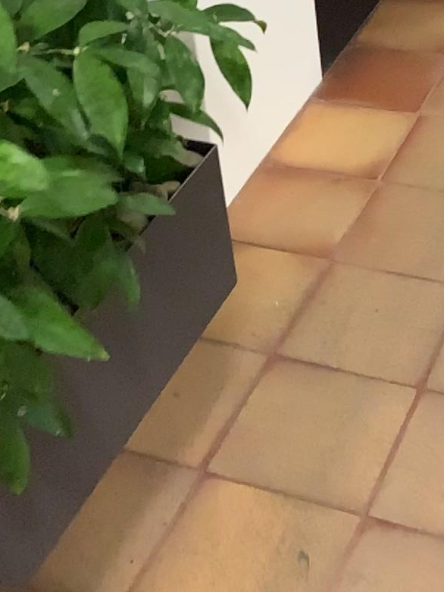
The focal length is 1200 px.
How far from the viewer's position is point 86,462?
139 centimetres

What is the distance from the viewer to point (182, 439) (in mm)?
1854

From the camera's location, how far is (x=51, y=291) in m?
1.22

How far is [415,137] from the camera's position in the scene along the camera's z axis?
238 centimetres

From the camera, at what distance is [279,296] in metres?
2.07

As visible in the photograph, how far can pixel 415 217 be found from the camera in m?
2.18

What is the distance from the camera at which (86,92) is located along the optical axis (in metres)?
1.03

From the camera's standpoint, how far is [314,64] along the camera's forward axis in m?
2.60

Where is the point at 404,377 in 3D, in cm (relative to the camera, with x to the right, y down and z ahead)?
(28, 12, 188)

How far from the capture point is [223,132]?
2.24 metres

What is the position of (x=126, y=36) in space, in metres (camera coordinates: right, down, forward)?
(-0.09, -0.25, 1.16)
